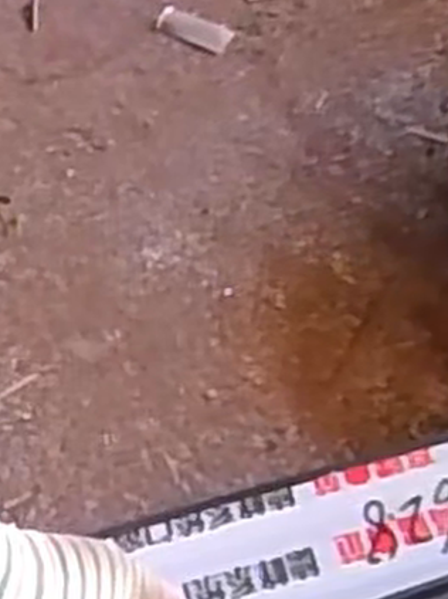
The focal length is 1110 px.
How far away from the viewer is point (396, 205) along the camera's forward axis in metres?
0.684

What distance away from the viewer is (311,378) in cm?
62.6

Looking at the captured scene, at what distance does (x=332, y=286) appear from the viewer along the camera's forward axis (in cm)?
65.6

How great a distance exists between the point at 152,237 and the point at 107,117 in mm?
106

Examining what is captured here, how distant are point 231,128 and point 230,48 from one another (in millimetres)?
69

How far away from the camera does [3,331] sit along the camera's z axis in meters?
0.642

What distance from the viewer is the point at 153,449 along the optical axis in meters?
0.604

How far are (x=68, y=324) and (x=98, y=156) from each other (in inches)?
4.90

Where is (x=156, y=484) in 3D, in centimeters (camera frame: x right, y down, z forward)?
(-3.6, 9.6, 59.5)

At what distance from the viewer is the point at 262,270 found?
66.2 cm

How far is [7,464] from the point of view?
602mm

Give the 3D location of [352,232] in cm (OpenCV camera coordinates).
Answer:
(7.7, -4.1, 67.6)

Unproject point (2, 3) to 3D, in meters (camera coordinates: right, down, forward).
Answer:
(-0.159, -0.211, 0.774)

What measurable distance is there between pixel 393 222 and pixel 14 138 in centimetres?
24.9

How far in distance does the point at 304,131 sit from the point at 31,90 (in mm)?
186

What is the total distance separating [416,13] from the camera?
0.762 metres

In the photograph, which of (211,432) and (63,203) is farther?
(63,203)

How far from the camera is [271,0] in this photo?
2.539 ft

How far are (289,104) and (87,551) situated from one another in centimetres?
37.6
